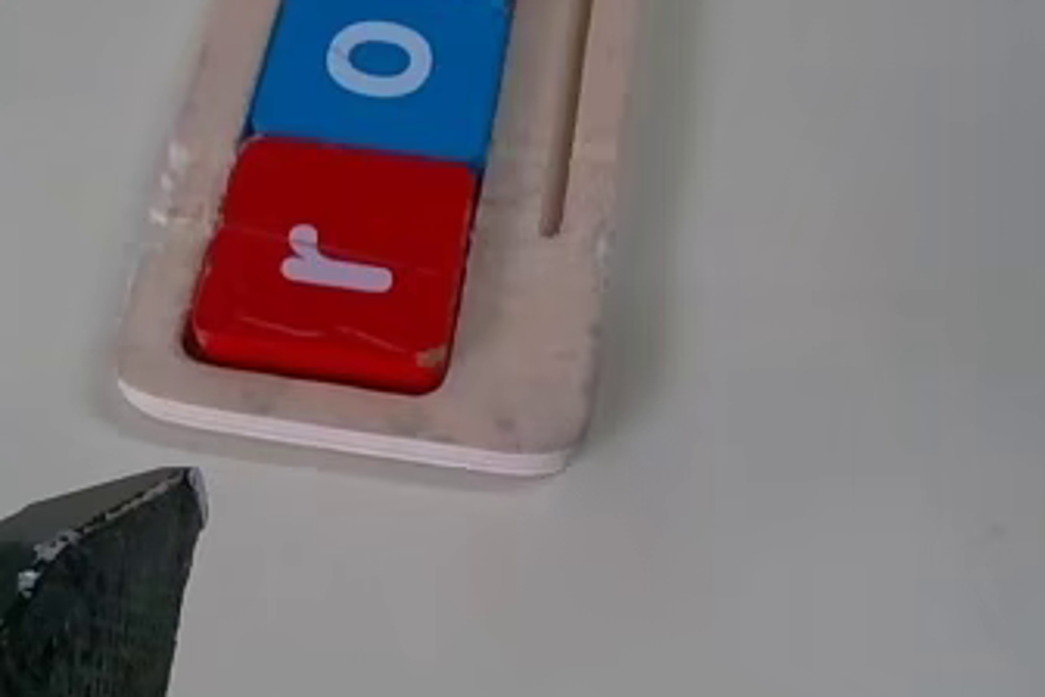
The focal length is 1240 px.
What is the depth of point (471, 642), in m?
0.141
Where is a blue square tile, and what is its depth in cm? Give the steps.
Position in the image: (380, 60)
Edges: (271, 44), (499, 78)
Size in the image = sqrt((499 - 271)**2 + (78 - 44)**2) = 231 px
Real size ~ 3.1 cm
Distance from the camera = focal length * real size / size in the image = 1240 * 3.1 / 231 = 16.6 cm
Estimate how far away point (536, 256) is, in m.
0.160
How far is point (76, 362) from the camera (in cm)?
15.0
